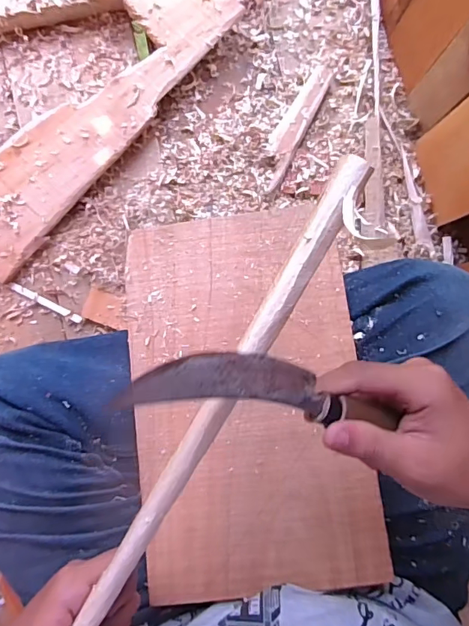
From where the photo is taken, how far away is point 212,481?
40.3cm

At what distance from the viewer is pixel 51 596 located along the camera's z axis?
0.310 m

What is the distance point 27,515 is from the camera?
392 mm

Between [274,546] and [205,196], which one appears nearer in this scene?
[274,546]

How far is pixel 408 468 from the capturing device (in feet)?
0.803

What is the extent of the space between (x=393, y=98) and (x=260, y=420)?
18.66 inches

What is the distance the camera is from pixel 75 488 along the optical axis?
1.271 feet

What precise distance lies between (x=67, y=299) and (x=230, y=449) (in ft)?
1.087

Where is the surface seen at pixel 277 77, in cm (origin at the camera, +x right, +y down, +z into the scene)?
(5.8, -32.1, 61.6)

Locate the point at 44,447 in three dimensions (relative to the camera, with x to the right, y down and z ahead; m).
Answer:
(-0.157, 0.111, 0.381)

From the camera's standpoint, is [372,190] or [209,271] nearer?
[209,271]

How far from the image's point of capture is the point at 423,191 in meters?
0.600

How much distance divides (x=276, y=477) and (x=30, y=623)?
203 millimetres

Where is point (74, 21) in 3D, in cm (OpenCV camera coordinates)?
(-21.7, -39.5, 60.7)

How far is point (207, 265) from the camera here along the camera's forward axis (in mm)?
424

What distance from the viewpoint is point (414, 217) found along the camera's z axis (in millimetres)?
601

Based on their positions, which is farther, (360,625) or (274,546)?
(274,546)

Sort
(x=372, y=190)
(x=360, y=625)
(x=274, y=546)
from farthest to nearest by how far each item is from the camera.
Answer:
(x=372, y=190)
(x=274, y=546)
(x=360, y=625)

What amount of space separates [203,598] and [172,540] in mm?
52

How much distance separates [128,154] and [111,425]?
0.375 m

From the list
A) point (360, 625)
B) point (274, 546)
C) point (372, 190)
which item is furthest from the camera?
point (372, 190)

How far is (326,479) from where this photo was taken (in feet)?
1.309

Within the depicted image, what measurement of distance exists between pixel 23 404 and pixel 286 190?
0.410 metres
